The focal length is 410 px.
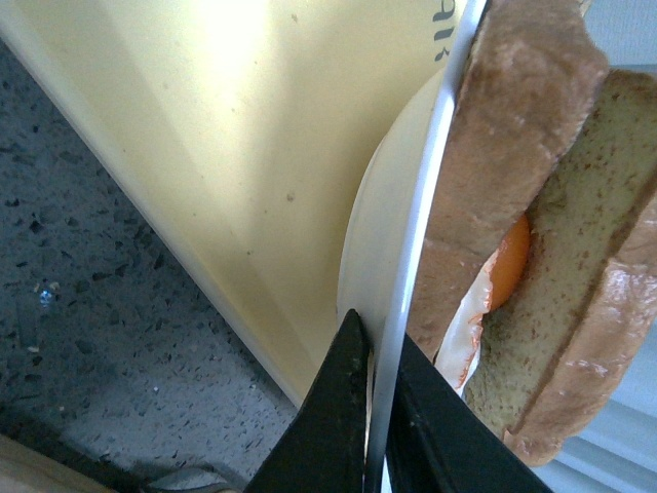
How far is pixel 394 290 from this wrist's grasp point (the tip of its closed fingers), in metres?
0.04

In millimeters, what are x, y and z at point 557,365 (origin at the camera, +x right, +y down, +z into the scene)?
(65, 32, 115)

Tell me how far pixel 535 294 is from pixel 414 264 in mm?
76

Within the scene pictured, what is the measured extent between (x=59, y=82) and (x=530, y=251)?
128 mm

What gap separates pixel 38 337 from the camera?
0.273 feet

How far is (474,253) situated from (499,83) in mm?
35

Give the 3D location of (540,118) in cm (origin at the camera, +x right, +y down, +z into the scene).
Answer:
(3.7, -2.3, 7.0)

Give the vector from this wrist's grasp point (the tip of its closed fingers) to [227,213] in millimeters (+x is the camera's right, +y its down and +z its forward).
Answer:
(-36, -29, 5)

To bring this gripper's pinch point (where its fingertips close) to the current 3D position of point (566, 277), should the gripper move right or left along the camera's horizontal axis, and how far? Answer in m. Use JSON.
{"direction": "right", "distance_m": 0.054}

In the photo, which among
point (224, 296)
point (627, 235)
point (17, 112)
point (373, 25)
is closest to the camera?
point (17, 112)

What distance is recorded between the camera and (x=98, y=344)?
0.09 m

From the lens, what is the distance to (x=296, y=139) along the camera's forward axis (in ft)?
0.39

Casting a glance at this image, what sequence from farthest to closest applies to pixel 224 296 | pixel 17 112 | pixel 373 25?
1. pixel 373 25
2. pixel 224 296
3. pixel 17 112

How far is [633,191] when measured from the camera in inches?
3.43

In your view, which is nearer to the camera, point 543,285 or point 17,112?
point 17,112

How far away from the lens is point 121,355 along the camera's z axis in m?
0.10

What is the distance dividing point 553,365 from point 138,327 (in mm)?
113

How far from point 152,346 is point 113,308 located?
0.054 feet

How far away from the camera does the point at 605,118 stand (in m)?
0.09

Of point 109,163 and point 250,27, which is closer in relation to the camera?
point 109,163

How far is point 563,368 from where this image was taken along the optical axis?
4.51 inches

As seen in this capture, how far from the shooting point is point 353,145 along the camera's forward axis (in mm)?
138

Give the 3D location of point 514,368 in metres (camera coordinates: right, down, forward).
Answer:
(0.061, 0.038, 0.133)

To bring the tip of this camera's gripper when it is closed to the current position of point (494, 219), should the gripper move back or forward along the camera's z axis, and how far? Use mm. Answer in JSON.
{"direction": "back", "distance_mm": 19}

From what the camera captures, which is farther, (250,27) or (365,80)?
(365,80)

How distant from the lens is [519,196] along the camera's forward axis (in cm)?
8.0

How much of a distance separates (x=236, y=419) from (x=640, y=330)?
0.396 feet
